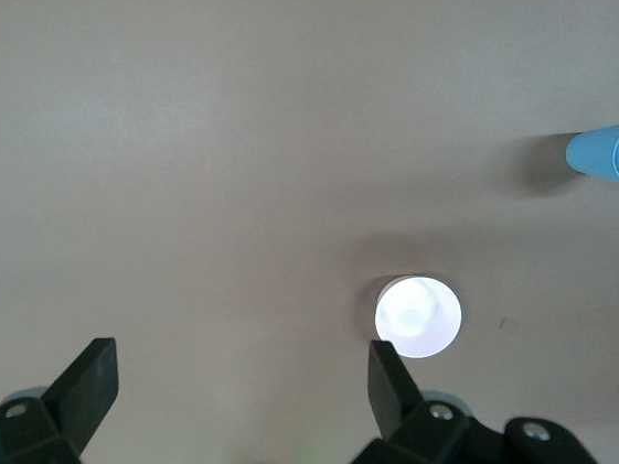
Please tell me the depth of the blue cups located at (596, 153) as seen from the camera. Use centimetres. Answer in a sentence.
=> Along the camera's viewing axis, the blue cups located at (596, 153) is 52.1 cm out.
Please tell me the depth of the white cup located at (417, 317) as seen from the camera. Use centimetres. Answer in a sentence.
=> Along the camera's viewing axis, the white cup located at (417, 317) is 63.5 cm out.
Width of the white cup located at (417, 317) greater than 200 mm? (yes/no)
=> No.
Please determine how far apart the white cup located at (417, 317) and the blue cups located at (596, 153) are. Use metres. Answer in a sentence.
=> The actual distance between the white cup located at (417, 317) and the blue cups located at (596, 153) is close to 0.315 m.
